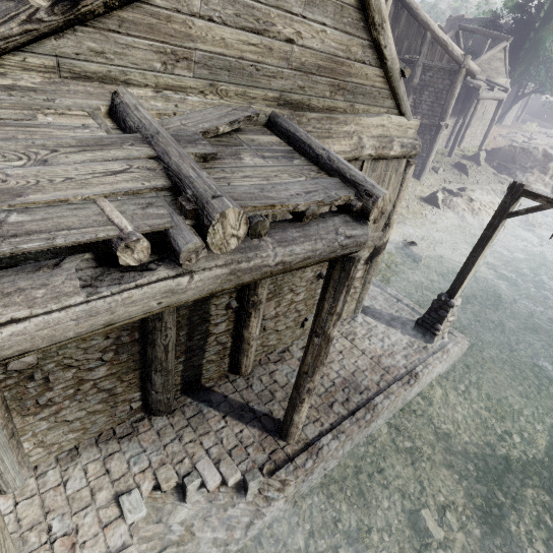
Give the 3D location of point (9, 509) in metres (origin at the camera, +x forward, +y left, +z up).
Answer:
(4.87, 4.24, -3.71)

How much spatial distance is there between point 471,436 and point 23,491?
10.4 m

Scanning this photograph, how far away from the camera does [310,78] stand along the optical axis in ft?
17.3

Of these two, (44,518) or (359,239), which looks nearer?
(359,239)

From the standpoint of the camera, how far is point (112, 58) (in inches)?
138

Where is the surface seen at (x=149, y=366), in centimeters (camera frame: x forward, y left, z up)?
(583, 234, -166)

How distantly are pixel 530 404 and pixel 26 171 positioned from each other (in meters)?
13.6

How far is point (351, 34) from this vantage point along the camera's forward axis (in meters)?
5.22

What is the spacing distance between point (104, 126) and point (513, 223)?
1026 inches

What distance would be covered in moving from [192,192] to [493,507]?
963 centimetres

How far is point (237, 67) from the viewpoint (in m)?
4.42

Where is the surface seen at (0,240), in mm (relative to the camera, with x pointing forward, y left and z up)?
(1964, 1723, 222)

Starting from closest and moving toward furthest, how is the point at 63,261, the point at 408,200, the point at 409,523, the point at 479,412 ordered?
the point at 63,261 → the point at 409,523 → the point at 479,412 → the point at 408,200

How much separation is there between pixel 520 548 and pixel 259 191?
938 centimetres

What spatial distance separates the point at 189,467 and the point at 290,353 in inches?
156

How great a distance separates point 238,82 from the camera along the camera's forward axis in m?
4.57

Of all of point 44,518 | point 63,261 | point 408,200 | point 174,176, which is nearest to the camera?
point 63,261

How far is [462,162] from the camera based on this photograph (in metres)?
25.6

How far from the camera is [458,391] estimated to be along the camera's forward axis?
1025 centimetres

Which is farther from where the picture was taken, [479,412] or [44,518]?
[479,412]

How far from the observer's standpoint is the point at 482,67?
27966 mm

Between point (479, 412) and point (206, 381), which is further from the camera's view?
point (479, 412)

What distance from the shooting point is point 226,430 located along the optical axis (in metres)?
6.74
